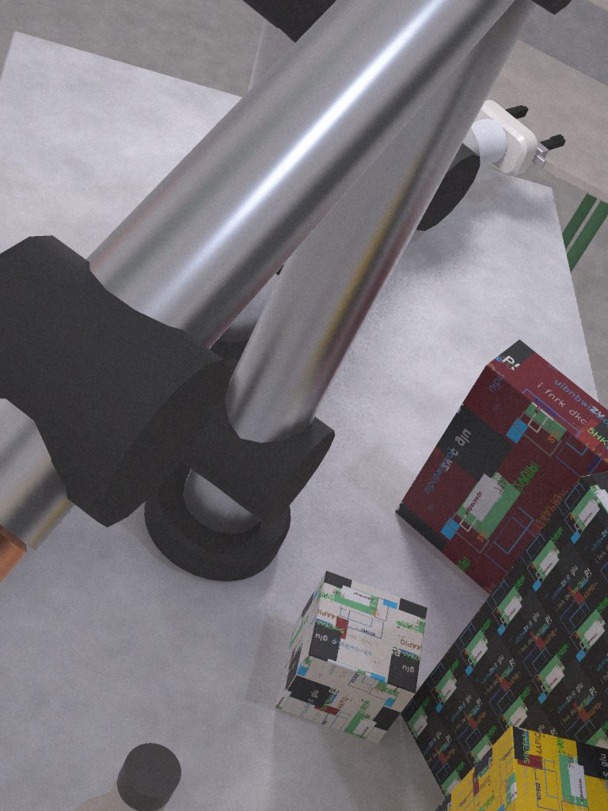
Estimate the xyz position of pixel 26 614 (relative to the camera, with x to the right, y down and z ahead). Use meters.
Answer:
(-0.209, 0.157, 0.963)

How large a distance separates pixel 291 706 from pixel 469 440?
26.5cm

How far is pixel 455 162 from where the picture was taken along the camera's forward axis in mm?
1327

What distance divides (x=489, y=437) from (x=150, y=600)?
30.5 cm

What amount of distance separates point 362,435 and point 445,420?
0.100m

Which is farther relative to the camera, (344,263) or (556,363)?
(556,363)

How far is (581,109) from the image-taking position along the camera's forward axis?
273.8 cm

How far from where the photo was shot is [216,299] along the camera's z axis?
575 mm

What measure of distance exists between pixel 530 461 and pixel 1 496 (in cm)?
59.3

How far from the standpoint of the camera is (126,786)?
0.652 meters

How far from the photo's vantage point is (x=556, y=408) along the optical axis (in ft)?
3.330

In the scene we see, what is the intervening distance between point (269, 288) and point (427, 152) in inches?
14.67

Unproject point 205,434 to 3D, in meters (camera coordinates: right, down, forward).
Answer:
(-0.074, 0.022, 0.965)

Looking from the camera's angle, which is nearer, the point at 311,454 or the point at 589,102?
the point at 311,454

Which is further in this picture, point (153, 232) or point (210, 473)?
point (210, 473)

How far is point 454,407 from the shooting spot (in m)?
1.280

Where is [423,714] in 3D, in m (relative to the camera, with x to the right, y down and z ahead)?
(0.092, 0.238, 0.987)

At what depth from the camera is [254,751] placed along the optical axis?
94.8cm

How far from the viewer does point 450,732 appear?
37.77 inches

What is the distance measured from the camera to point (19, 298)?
0.537 meters

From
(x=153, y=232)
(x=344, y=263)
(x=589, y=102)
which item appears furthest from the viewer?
(x=589, y=102)

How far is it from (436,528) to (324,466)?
116 mm

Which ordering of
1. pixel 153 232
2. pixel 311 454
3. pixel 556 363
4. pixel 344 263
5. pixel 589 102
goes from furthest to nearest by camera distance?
pixel 589 102 > pixel 556 363 > pixel 311 454 > pixel 344 263 > pixel 153 232
